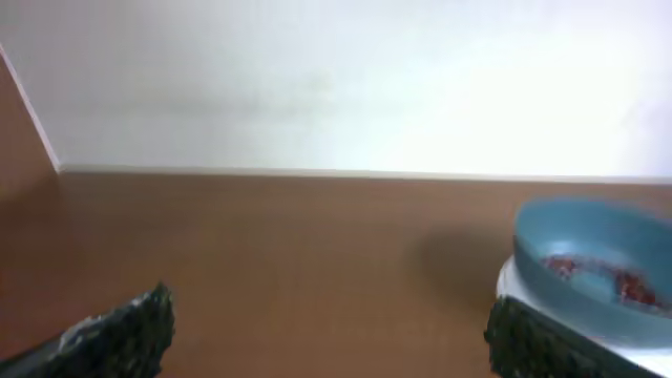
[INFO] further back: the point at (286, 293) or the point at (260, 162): the point at (260, 162)
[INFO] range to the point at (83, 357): 6 cm
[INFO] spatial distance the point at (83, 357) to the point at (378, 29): 56 cm
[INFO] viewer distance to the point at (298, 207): 51 cm
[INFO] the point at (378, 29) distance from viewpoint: 54 cm
